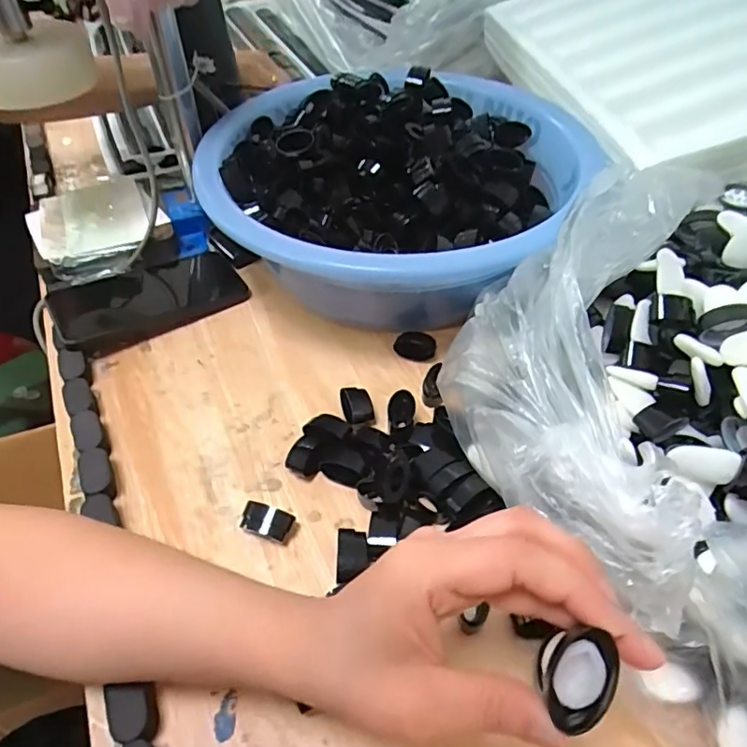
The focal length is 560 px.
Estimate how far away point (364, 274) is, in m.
0.472
